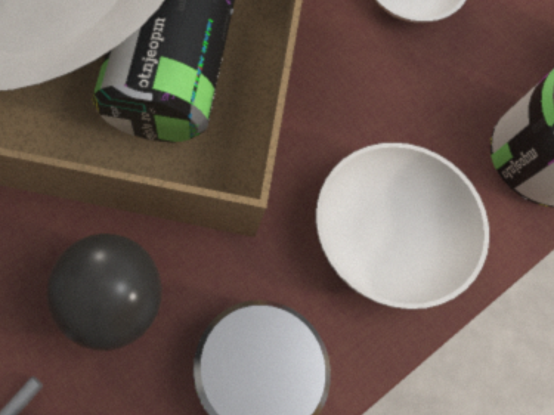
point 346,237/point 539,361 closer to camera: point 346,237
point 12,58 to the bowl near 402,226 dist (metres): 0.295
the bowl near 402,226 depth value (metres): 0.500
